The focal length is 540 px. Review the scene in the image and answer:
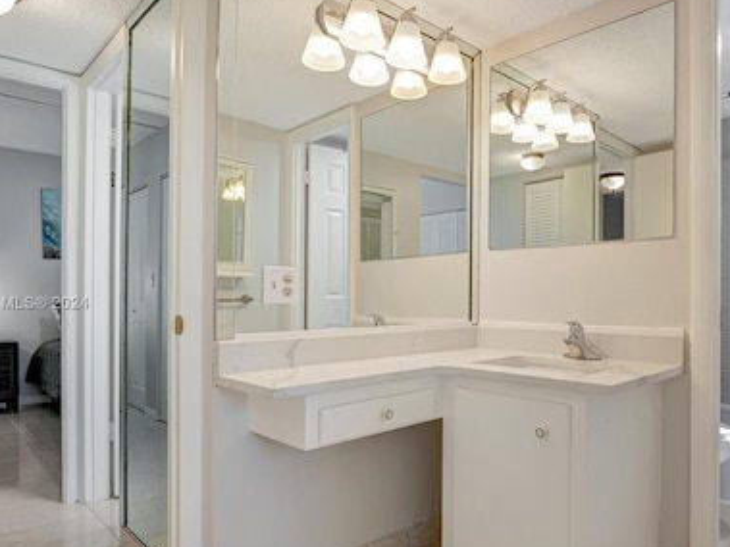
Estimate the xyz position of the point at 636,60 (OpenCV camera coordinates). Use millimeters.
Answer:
(1076, -840, 2010)

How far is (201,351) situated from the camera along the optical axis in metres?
1.79

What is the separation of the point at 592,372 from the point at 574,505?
55cm

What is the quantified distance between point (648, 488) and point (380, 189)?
1616 mm

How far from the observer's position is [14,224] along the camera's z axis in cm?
572

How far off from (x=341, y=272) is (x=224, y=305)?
20.7 inches

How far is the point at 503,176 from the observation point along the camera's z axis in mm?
2447

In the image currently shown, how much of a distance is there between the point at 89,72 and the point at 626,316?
9.30 ft

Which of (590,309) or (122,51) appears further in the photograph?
(122,51)

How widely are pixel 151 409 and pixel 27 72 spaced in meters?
1.87

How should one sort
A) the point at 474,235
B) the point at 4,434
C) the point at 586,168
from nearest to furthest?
the point at 586,168 → the point at 474,235 → the point at 4,434

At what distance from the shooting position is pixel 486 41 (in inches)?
97.6

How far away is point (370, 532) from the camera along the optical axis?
82.3 inches

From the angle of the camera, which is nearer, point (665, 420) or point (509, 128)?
point (665, 420)

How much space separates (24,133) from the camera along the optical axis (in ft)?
17.2

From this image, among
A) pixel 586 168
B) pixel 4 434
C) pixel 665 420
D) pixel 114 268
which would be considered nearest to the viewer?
pixel 665 420

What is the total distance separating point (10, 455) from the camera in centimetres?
397

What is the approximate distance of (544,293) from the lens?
225cm

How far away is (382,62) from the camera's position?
7.49 ft

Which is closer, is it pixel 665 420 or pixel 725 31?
pixel 665 420

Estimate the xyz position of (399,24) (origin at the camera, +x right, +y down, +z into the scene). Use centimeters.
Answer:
(15, -96, 214)

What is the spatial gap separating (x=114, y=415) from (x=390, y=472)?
5.48 feet

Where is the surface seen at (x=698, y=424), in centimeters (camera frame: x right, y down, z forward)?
(118, 54, 170)
